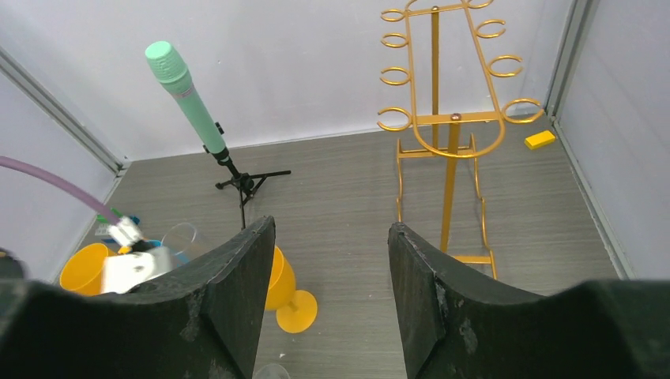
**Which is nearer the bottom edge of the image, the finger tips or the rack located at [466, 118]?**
The finger tips are closer to the bottom edge than the rack located at [466, 118].

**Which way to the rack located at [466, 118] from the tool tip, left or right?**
Going by the photo, right.

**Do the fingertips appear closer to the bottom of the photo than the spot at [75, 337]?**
No.

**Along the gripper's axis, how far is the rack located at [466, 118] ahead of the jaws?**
17 centimeters or so.

